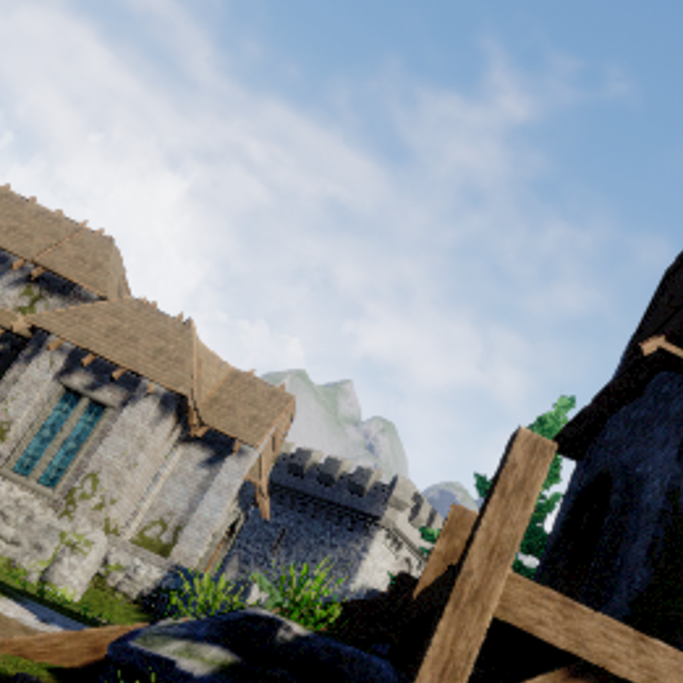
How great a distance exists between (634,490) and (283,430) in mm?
28641

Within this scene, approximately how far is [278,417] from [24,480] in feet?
32.3

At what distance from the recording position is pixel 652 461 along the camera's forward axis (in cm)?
1198

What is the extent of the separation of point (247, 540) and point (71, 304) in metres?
25.8

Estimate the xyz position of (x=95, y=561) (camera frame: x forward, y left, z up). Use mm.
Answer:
(30796, 8148, -7538)

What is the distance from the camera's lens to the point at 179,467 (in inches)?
1383

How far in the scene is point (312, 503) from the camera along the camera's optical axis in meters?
57.1

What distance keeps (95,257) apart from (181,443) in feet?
31.8

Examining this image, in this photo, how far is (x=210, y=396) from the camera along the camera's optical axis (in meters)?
36.5

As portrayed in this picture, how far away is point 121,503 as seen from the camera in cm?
3228

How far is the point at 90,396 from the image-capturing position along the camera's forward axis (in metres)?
32.8

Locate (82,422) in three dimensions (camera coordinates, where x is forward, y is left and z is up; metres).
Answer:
(32.73, 9.15, -2.93)

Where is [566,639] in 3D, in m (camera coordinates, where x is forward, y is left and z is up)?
(5.74, -1.61, -2.09)

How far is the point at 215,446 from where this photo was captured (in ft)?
116

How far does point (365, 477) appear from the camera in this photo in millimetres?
55247

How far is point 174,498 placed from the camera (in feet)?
114

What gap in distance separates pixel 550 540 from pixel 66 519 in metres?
20.1
